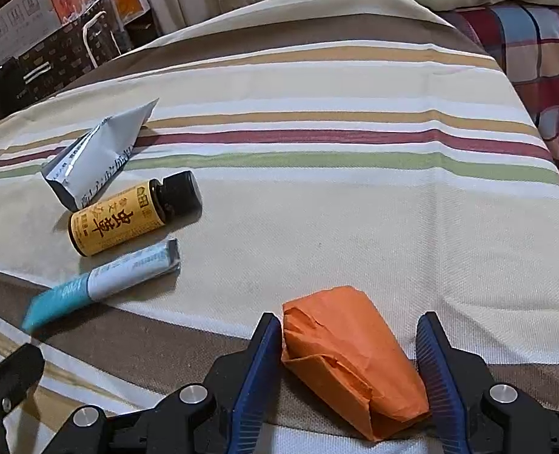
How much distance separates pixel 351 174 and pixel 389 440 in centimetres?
12.0

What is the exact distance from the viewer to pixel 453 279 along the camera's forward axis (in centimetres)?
12.6

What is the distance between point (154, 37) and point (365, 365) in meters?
1.948

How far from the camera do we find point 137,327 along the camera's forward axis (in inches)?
5.81

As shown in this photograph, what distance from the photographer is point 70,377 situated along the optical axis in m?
0.138

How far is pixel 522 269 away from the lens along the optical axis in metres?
0.120

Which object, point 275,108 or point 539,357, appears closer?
point 539,357

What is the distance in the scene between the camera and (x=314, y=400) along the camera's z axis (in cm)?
11.2

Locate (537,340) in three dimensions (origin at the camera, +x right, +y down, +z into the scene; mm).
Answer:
(86, 40, 101)

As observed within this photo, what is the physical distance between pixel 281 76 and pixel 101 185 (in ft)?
0.486

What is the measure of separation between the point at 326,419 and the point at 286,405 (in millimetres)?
14

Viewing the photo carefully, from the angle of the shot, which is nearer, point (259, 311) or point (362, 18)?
point (259, 311)

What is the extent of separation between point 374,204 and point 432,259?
3.8 centimetres

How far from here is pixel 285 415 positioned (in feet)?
0.363

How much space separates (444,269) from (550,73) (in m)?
0.499

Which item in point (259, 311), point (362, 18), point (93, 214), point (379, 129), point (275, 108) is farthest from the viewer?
point (362, 18)

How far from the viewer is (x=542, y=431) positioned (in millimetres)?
53

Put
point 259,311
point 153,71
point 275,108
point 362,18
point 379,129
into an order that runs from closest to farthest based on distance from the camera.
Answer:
point 259,311
point 379,129
point 275,108
point 362,18
point 153,71

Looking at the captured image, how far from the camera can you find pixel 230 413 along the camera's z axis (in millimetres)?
76

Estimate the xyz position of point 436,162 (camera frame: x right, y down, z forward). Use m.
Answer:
(0.075, -0.032, 0.168)

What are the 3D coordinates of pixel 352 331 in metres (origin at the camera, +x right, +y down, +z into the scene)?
(0.021, 0.032, 0.108)

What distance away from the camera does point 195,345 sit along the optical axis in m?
0.136

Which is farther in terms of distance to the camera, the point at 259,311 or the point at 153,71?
the point at 153,71
